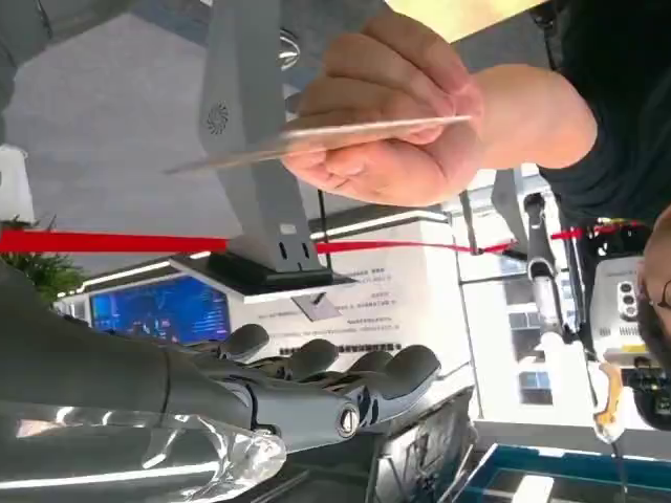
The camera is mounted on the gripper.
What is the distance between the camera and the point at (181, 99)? The depth is 2.16 m.
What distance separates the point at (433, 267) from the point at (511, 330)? It comes to 1.40 m.
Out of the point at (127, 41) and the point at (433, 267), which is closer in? That would be the point at (127, 41).
